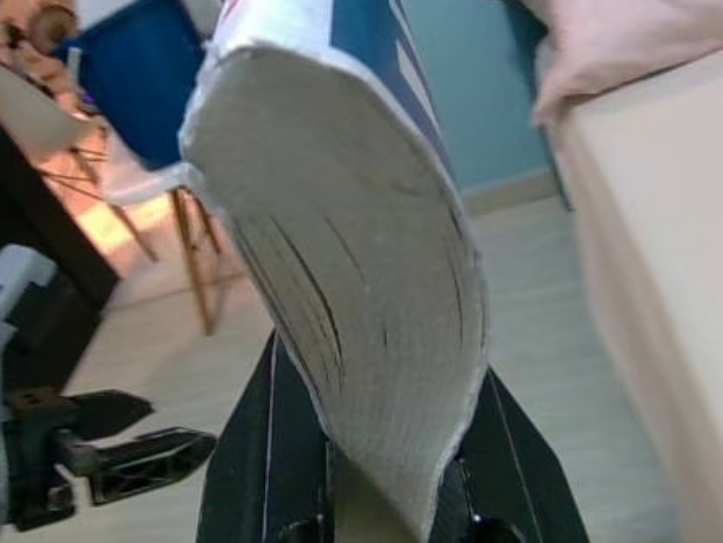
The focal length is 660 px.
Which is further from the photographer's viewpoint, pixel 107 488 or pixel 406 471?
pixel 107 488

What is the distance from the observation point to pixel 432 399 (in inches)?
2.66

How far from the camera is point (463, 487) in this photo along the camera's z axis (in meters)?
0.069

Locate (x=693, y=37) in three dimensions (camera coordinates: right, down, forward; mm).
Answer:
(424, -301, 859)

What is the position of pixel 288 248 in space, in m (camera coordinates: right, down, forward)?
(-0.007, -0.002, 0.063)

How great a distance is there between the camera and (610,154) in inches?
32.03

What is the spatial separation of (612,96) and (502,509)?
2.949ft

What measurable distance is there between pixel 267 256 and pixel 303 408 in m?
0.020

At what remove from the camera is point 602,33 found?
2.834 feet

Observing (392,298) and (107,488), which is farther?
(107,488)

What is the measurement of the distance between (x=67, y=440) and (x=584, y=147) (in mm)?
722

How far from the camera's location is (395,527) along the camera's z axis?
7.7 cm

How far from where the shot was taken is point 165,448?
33.5 centimetres

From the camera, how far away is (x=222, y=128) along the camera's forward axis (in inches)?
2.37

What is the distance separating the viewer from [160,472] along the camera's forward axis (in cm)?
33.1

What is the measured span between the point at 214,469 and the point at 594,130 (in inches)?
33.70
